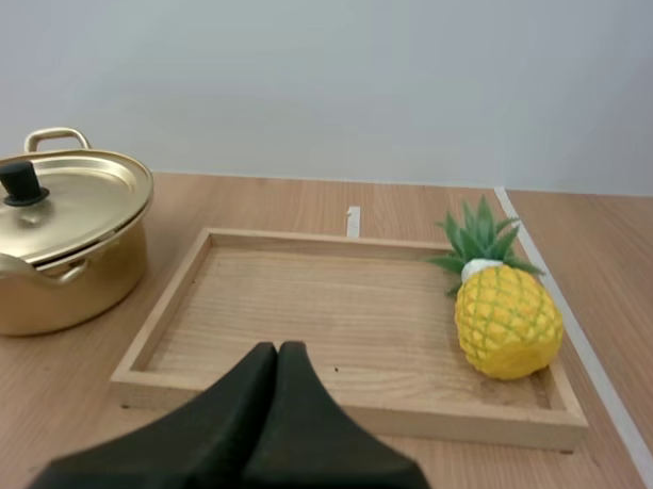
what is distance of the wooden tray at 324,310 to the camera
Roughly 0.301 metres.
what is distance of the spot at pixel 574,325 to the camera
Roughly 0.301 metres.
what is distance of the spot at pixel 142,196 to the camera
Roughly 0.305 metres.
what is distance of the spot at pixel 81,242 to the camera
Roughly 0.253 metres.
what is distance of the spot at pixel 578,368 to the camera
Roughly 0.270 metres.
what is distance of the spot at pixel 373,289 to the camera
Roughly 0.320 metres.
